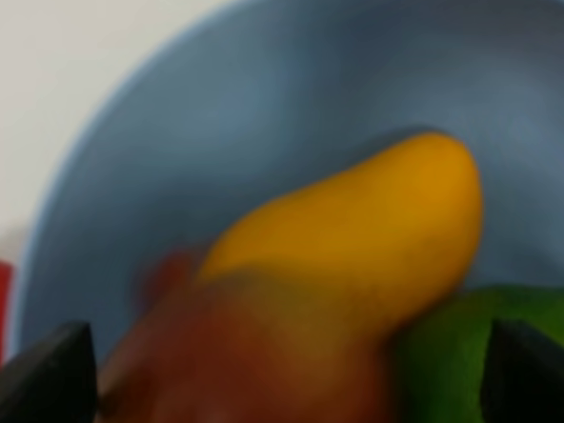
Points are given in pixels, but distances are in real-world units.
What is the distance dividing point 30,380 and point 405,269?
0.120 metres

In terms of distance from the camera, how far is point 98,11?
0.312 metres

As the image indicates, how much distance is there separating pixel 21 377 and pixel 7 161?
22.8 centimetres

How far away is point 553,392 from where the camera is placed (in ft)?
0.309

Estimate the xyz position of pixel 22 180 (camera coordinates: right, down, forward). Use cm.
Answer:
(-12.8, -1.5, 28.5)

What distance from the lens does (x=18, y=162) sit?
28.9 cm

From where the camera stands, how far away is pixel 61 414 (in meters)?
0.099

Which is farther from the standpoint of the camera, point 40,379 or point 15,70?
point 15,70

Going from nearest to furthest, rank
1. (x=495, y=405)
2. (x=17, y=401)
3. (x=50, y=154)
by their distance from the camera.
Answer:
(x=17, y=401), (x=495, y=405), (x=50, y=154)

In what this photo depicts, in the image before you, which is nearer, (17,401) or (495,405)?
(17,401)

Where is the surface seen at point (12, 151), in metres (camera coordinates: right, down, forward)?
(-0.136, -0.030, 0.292)

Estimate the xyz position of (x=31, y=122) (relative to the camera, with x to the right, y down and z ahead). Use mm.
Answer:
(-128, -45, 296)

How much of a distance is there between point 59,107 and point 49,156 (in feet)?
0.090

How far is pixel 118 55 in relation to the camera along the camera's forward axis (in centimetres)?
29.9

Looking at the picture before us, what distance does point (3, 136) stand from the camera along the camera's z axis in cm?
29.6

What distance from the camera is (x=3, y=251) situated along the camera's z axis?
0.898 ft

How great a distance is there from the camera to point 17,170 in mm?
288

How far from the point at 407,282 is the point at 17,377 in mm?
121

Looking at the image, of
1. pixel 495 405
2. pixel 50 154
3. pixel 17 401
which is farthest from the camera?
pixel 50 154

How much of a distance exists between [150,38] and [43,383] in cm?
24.0

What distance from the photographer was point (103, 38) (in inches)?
12.02

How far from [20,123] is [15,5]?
0.254 ft

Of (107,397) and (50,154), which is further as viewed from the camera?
(50,154)
